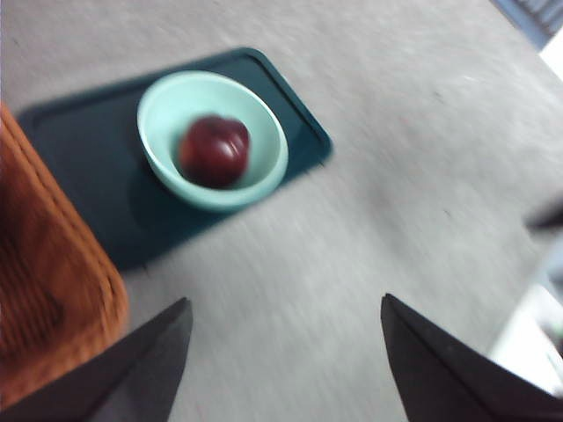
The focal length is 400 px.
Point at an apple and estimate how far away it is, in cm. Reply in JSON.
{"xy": [214, 145], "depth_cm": 33.3}
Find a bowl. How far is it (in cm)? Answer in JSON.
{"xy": [182, 97], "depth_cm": 35.6}
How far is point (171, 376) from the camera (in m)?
0.10
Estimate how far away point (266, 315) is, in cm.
34.1
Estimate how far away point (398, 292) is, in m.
0.41
